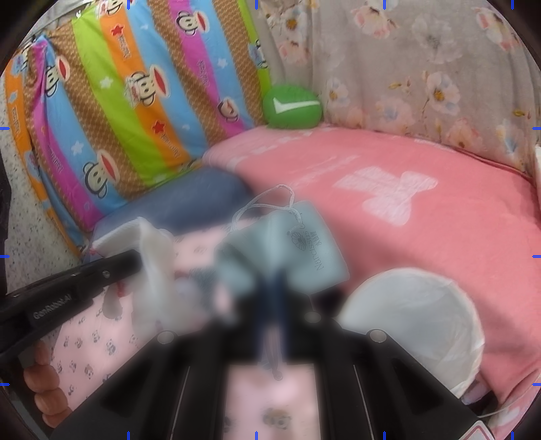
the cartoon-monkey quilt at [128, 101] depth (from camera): 628 mm
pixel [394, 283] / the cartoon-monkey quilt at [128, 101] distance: 1097 mm
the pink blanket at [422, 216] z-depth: 341 mm
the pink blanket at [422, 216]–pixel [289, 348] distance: 408 mm
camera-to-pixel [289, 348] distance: 67 mm
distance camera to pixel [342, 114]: 958 mm
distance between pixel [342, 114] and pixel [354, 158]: 528 mm
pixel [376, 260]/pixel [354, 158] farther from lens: Pixel [354, 158]
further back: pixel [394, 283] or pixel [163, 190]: Pixel [163, 190]
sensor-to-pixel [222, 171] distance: 900 mm
